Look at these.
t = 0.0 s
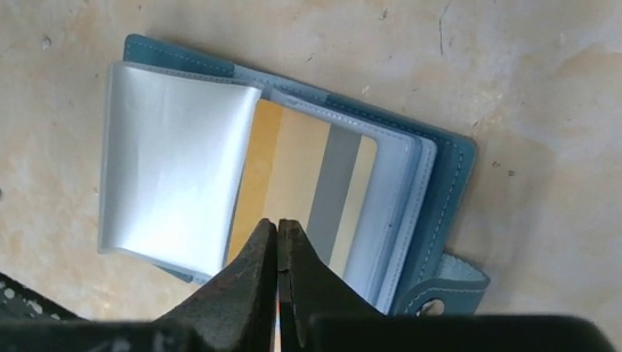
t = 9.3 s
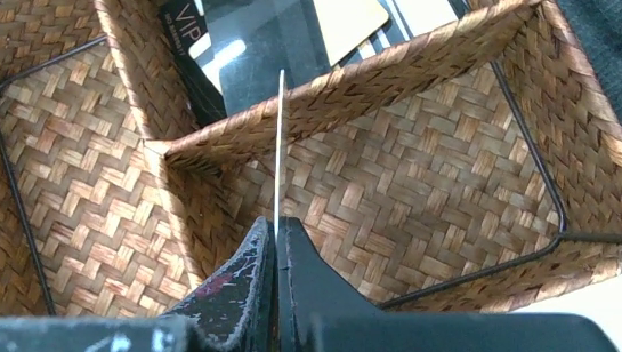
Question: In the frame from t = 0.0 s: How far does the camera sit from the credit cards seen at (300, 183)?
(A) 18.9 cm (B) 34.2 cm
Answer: A

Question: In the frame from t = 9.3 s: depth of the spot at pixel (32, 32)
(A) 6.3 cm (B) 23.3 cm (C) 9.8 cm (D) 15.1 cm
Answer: B

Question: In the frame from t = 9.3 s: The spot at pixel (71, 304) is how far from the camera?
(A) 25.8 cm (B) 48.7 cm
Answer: A

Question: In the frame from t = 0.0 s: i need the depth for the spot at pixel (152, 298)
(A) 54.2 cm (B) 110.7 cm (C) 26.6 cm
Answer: C

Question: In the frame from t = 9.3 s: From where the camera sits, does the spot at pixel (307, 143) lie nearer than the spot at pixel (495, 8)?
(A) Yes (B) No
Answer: B

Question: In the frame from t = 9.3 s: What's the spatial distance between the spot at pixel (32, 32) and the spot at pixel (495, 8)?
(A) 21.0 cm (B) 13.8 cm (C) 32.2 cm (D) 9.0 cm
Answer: A

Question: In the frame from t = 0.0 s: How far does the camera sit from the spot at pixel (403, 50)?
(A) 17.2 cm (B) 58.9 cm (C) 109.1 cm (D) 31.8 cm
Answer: A

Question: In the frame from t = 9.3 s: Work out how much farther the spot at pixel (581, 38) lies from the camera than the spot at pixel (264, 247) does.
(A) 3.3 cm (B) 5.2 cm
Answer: B

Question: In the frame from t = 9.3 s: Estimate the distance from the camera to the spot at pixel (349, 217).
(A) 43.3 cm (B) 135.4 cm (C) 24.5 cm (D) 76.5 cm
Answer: C

